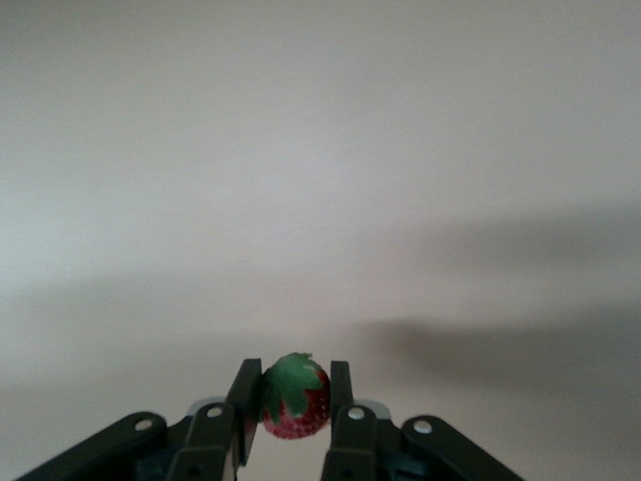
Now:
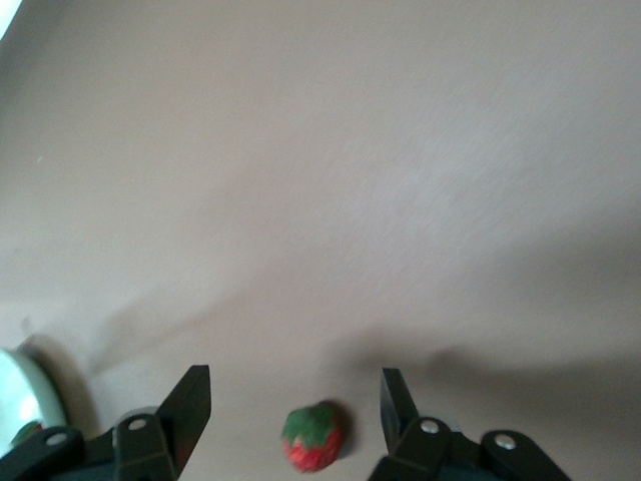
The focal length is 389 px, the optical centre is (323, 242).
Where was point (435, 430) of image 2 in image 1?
on the gripper
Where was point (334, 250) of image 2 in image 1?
[111, 352]
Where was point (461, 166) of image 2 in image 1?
[194, 337]
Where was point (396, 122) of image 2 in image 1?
[165, 291]
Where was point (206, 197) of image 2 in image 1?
[24, 272]
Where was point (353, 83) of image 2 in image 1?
[145, 251]
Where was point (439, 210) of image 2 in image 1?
[177, 357]
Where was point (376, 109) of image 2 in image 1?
[155, 276]
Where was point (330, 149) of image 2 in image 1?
[121, 286]
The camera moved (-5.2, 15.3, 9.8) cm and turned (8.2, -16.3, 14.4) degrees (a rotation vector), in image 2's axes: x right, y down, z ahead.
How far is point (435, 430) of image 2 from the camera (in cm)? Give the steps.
Match in image 1: it moves with the camera, so can't triangulate
Depth by eye ~ 10.8 cm
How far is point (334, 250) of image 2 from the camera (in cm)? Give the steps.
Match in image 1: (111, 352)
Lens distortion: small
Corrected for the turn = (111, 352) rotated by (-8.2, 16.3, -14.4) degrees = (268, 436)
Shift in y = 436 - 250 = 186 px
Pixels from centre = 436 - 242 = 194 px
Depth = (focal length * move down - pixels from centre * move ahead) / shift = (389 * 15.3 - 194 * 9.8) / 186 = (5951.7 - 1901.2) / 186 = 4050.5 / 186 = 21.8 cm
